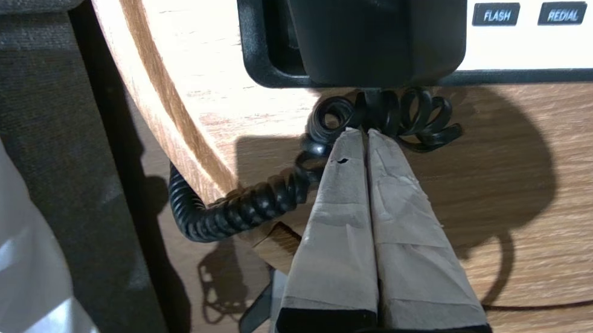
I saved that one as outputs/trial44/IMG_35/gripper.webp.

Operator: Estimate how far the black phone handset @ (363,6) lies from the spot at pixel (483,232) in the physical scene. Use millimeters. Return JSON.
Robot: {"estimate_mm": 142}
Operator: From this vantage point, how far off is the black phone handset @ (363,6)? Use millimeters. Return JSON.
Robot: {"estimate_mm": 97}
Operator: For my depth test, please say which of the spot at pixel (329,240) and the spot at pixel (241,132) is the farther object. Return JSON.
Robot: {"estimate": "spot at pixel (241,132)"}
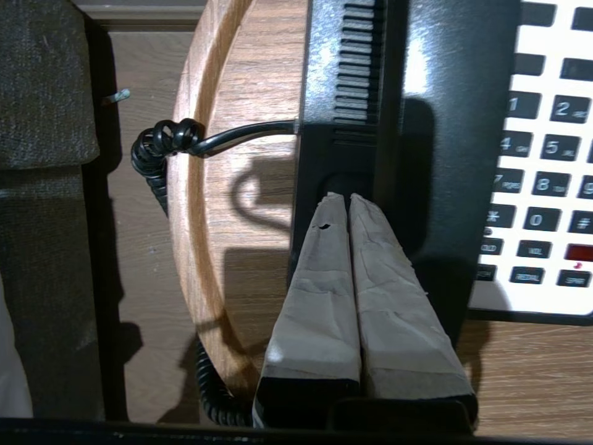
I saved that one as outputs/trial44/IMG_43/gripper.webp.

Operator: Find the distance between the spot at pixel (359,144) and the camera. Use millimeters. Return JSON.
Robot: {"estimate_mm": 159}
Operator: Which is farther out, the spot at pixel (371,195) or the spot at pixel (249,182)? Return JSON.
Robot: {"estimate": "spot at pixel (249,182)"}
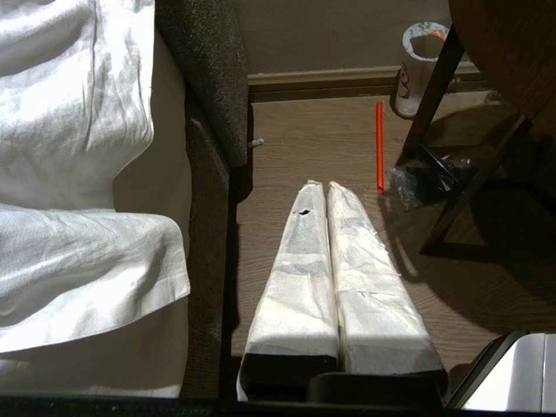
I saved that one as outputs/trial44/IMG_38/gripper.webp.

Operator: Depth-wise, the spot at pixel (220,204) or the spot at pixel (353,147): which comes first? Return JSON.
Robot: {"estimate": "spot at pixel (220,204)"}
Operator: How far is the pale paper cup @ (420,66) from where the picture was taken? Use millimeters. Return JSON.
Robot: {"estimate_mm": 697}
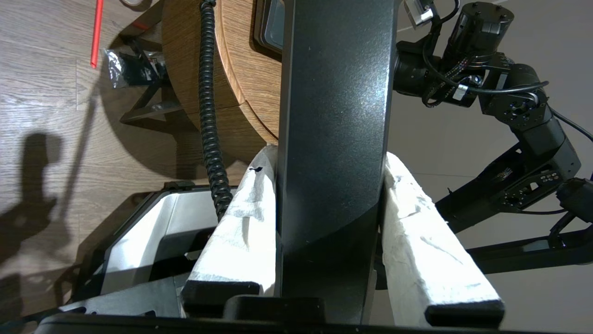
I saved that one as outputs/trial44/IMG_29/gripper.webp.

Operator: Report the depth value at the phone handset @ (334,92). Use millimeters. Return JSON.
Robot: {"estimate_mm": 109}
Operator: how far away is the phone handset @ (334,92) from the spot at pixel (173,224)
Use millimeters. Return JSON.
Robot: {"estimate_mm": 661}
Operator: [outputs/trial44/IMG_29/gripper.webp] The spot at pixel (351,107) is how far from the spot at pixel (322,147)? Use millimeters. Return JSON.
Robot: {"estimate_mm": 18}
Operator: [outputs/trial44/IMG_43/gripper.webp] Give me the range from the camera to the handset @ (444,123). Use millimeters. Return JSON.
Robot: {"estimate_mm": 147}
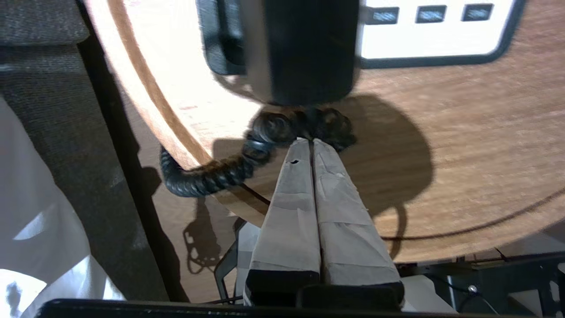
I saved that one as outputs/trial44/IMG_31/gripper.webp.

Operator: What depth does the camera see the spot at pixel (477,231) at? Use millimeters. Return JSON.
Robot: {"estimate_mm": 219}
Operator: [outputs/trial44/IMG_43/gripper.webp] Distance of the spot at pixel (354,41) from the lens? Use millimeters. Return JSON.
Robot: {"estimate_mm": 150}
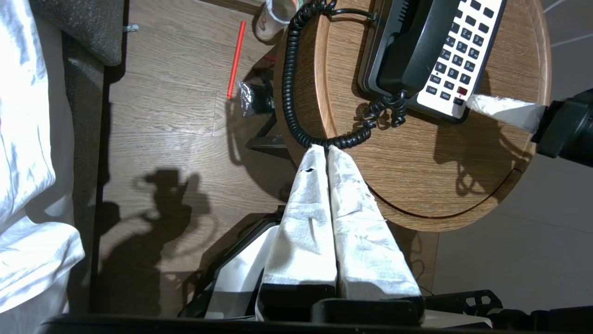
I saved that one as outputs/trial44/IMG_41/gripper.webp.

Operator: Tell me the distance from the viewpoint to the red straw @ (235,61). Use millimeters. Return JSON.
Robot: {"estimate_mm": 883}
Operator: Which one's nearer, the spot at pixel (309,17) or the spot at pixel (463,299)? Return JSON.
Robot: {"estimate": "spot at pixel (309,17)"}
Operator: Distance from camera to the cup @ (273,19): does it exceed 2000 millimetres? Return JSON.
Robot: {"estimate": false}
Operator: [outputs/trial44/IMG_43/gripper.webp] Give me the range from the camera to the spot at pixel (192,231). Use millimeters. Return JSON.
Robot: {"estimate_mm": 202}
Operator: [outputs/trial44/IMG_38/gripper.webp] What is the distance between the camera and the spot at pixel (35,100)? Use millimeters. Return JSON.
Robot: {"estimate_mm": 187}
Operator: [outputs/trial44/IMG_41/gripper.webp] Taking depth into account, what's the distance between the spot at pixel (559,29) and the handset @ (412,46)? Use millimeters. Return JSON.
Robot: {"estimate_mm": 770}
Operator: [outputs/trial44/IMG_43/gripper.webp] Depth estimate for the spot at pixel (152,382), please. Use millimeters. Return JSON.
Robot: {"estimate_mm": 844}
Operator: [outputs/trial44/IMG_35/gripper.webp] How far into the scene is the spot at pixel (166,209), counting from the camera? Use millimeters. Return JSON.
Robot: {"estimate_mm": 858}
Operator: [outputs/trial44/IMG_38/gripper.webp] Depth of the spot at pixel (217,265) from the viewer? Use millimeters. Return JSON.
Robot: {"estimate_mm": 566}
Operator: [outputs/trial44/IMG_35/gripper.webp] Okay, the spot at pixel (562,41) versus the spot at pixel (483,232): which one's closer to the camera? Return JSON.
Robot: {"estimate": "spot at pixel (562,41)"}
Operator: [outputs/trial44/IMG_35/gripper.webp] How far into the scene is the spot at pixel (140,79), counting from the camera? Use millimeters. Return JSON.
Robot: {"estimate_mm": 165}
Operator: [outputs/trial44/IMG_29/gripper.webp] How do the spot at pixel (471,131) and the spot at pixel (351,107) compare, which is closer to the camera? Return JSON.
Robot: {"estimate": "spot at pixel (351,107)"}
